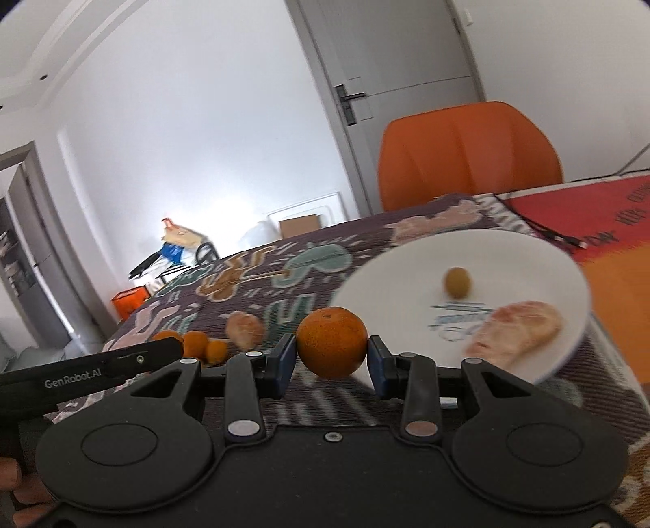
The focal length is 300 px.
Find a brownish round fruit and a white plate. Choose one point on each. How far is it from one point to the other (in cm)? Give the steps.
Brownish round fruit: at (457, 279), depth ≈ 24.7 cm
White plate: at (400, 299), depth ≈ 27.1 cm
Offset across the image ≈ 4.9 cm
Depth offset = 27.1 − 24.7 = 2.4 cm
Straight-line distance = √(offset across the image² + depth offset²) = √(4.9² + 2.4²) = 5.5 cm
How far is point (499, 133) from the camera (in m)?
0.629
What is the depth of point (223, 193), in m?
1.796
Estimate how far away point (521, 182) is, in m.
0.623
